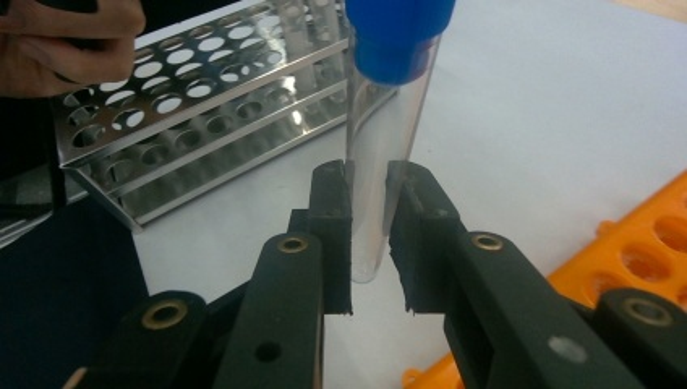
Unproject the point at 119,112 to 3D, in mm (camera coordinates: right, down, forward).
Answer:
(-137, -51, 214)

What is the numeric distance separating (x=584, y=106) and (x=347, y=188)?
0.271 m

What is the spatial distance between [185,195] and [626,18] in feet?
1.425

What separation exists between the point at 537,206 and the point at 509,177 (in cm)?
2.7

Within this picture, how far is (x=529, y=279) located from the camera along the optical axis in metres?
0.064

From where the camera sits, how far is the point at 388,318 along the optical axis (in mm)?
189

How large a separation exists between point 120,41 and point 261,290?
178 mm

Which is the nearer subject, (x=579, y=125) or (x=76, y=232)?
(x=579, y=125)

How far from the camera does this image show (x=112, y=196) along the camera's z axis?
0.219 m

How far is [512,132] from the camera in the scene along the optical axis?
0.264 metres

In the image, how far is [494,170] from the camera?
24.3 centimetres

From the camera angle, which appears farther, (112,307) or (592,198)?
(112,307)

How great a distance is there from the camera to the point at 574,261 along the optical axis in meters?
0.148

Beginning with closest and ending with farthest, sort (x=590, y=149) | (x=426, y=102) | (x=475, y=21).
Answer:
(x=590, y=149), (x=426, y=102), (x=475, y=21)

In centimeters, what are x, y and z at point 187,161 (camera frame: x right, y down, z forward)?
(-10.2, -2.3, 23.2)

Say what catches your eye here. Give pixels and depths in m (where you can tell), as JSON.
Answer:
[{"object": "metal rack", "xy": [203, 106], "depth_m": 0.214}, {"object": "clear tube", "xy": [379, 162]}, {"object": "blue cap", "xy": [397, 36], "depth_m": 0.048}]

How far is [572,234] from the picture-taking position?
207 millimetres

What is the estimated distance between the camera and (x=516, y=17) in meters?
0.365
